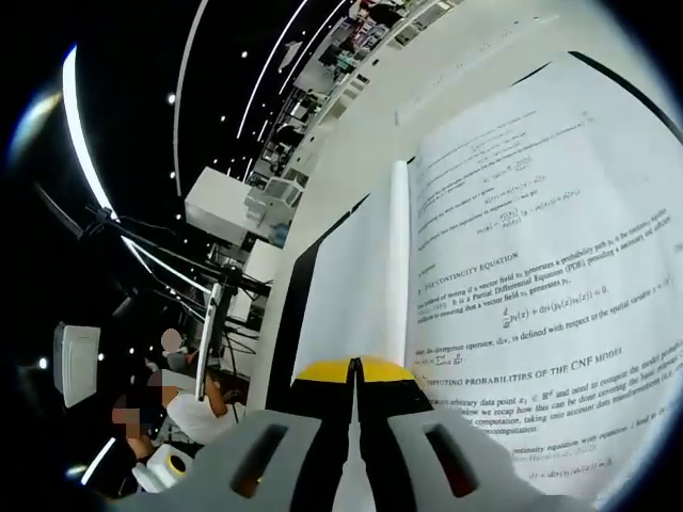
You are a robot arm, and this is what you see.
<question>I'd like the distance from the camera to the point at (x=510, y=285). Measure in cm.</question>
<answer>7.2 cm</answer>
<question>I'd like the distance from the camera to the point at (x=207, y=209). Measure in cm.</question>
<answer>361.5 cm</answer>
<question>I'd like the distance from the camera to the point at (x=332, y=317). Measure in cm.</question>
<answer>20.2 cm</answer>
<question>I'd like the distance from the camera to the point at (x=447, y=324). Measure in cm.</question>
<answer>9.1 cm</answer>
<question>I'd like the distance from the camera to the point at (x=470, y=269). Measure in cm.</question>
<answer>9.2 cm</answer>
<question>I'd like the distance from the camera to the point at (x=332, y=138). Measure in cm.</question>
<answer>69.2 cm</answer>
